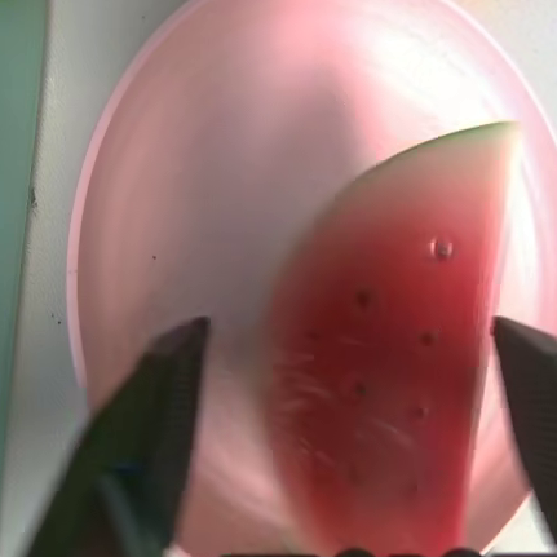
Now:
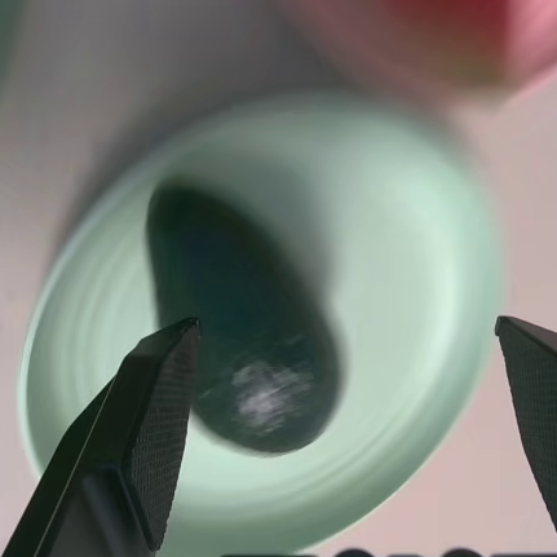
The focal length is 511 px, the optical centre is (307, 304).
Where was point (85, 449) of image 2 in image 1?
on the gripper
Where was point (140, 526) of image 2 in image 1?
on the gripper
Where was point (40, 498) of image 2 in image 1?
on the gripper
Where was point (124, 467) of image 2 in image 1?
on the gripper
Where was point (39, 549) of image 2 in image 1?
on the gripper
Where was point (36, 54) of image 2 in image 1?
out of view
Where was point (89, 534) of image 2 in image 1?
on the gripper
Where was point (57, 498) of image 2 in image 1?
on the gripper
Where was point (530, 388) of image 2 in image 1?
on the gripper
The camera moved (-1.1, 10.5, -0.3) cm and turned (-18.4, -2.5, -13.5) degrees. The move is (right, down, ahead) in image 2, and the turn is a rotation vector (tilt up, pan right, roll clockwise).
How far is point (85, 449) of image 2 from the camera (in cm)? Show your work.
Match in image 1: it moves with the camera, so can't triangulate
Depth by eye: about 7.8 cm
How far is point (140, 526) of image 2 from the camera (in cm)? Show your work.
Match in image 1: it moves with the camera, so can't triangulate
Depth by eye: about 8.3 cm
